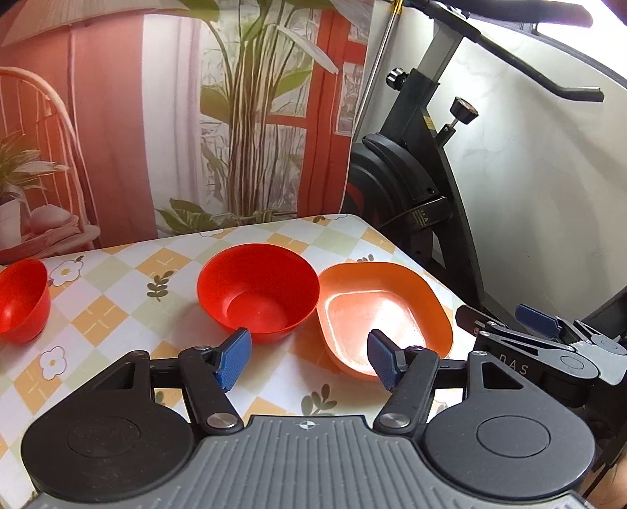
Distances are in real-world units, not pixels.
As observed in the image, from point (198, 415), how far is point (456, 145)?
90.4 centimetres

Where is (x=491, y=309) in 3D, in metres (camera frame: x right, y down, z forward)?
(0.387, 0.098, 0.528)

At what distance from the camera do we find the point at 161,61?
1.018 feet

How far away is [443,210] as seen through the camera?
0.546 meters

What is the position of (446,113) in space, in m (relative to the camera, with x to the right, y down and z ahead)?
(0.413, -0.451, 0.722)

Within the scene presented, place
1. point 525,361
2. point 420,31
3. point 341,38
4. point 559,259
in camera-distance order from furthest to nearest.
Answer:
point 420,31 > point 559,259 > point 341,38 > point 525,361

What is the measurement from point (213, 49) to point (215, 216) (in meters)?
0.310

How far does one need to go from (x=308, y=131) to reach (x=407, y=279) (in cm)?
33.6

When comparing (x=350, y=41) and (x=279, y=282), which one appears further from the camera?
(x=350, y=41)

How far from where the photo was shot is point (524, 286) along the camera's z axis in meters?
0.673

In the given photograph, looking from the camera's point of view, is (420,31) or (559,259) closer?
(559,259)

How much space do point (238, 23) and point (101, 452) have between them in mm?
500

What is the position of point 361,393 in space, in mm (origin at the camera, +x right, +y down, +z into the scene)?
(51, 124, 257)

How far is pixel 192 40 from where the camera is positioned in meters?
0.311

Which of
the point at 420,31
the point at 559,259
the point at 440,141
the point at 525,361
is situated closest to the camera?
the point at 525,361

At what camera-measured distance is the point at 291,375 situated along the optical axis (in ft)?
0.862

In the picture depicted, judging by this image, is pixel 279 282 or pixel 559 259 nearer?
pixel 279 282

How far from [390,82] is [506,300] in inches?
27.06

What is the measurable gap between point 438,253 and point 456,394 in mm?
435

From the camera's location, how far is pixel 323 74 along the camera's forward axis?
44.8 centimetres

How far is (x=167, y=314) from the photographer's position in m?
0.289

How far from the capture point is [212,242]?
39.4 cm

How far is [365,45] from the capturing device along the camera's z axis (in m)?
0.433
